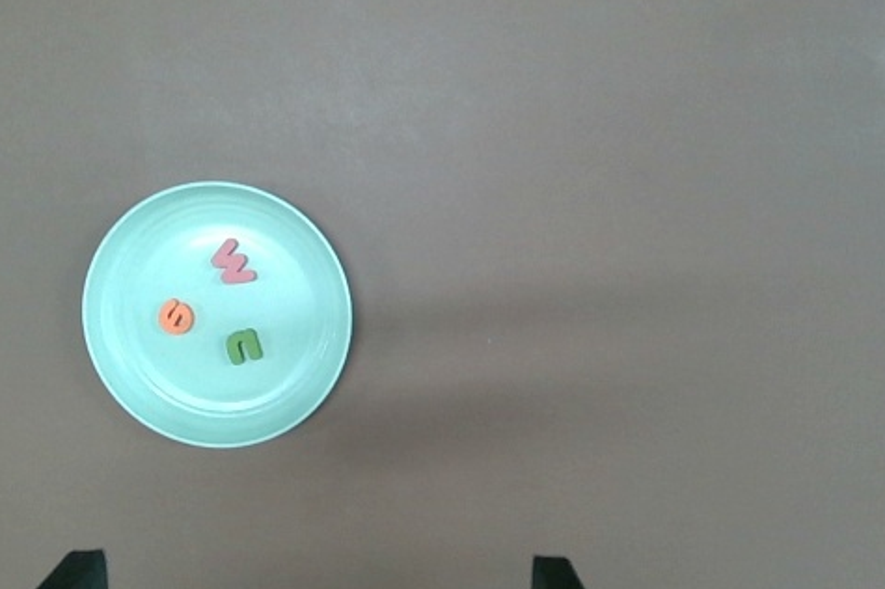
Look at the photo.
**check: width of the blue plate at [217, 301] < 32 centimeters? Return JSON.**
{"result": true}

